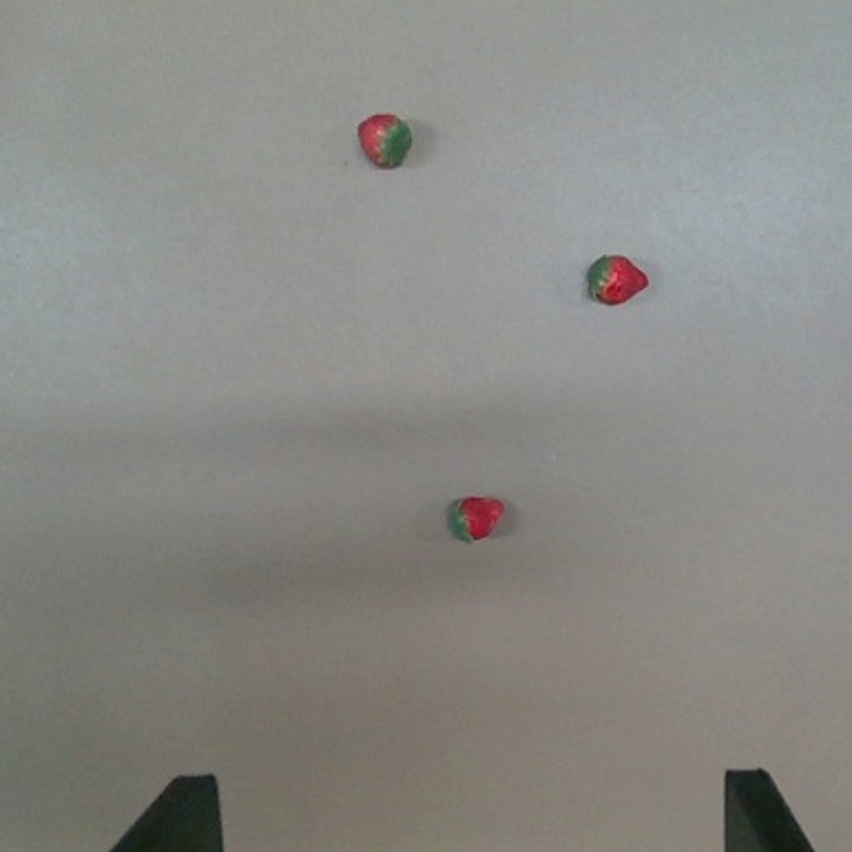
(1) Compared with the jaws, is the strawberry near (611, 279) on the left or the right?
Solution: Right.
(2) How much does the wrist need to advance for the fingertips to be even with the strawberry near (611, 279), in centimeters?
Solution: 42 centimeters.
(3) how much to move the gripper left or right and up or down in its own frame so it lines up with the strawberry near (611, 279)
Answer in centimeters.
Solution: Right by 7 centimeters; up by 14 centimeters.
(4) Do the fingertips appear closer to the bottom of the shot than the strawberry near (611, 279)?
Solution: Yes.
